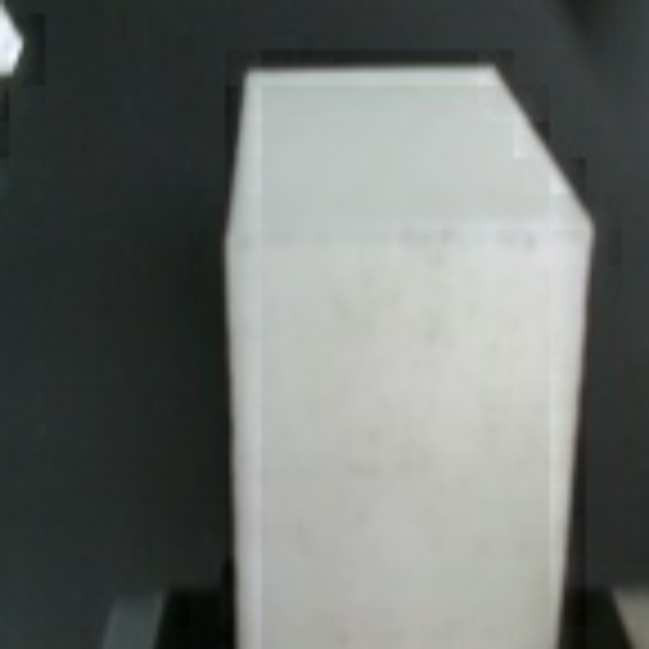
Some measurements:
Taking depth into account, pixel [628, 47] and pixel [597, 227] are 1.9 cm apart.
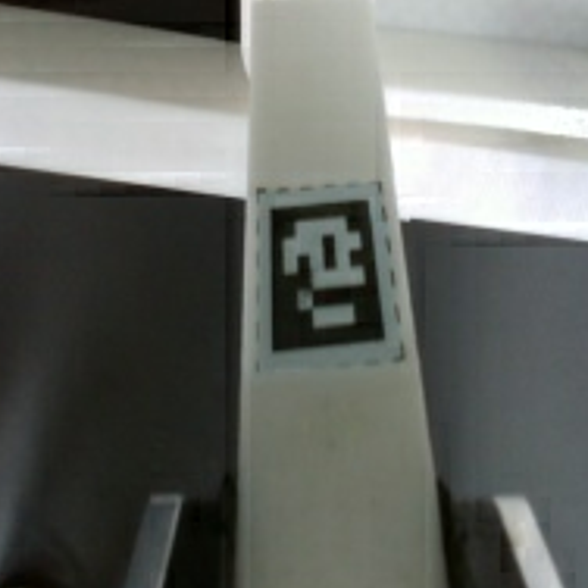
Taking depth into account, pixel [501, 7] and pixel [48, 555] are 32.8 cm apart.
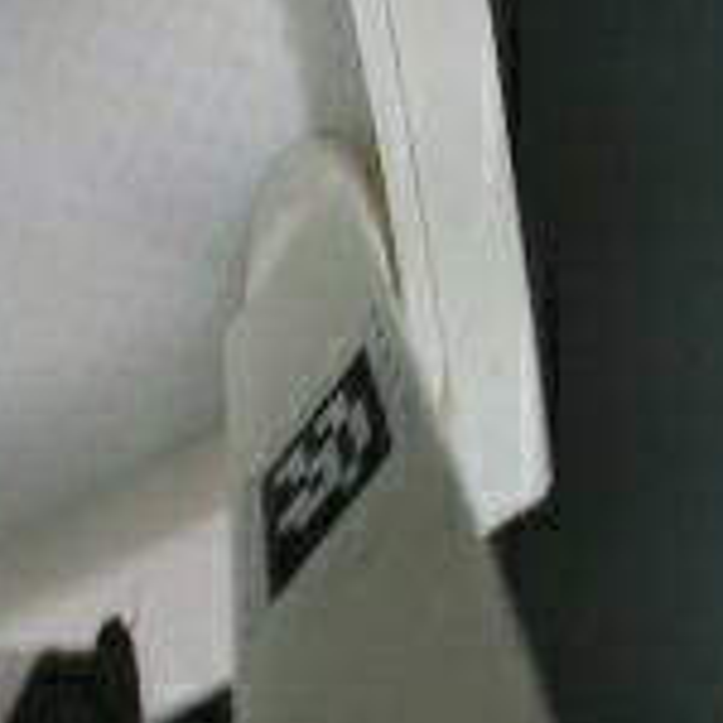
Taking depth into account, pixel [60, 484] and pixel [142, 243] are 4.4 cm apart.
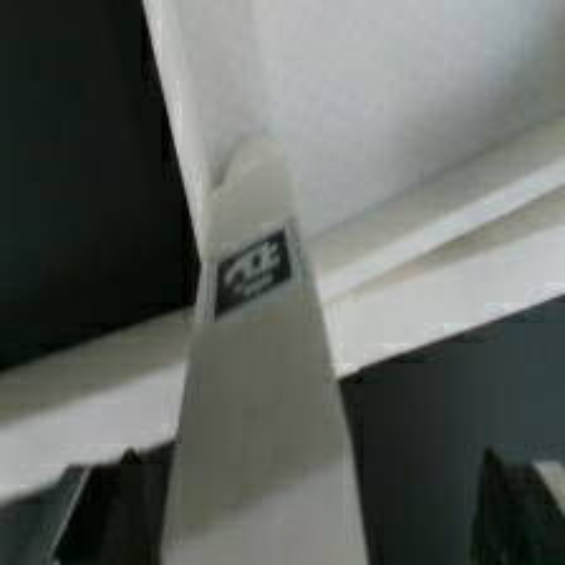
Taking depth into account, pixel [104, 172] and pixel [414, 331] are 14.4 cm apart.
